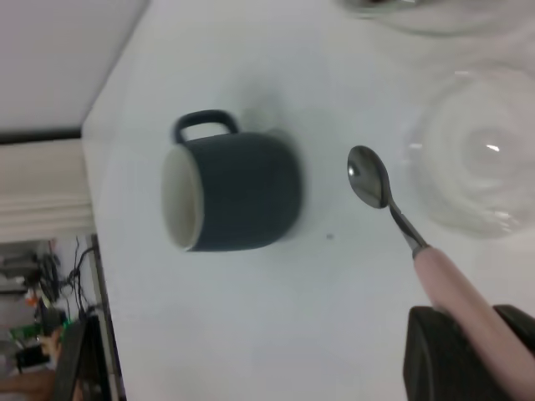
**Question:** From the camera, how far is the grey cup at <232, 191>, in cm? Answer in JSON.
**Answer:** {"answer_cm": 35.1}

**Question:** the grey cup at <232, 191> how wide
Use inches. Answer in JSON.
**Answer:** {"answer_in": 4.3}

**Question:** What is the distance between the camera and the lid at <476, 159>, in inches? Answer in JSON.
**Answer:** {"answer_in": 10.3}

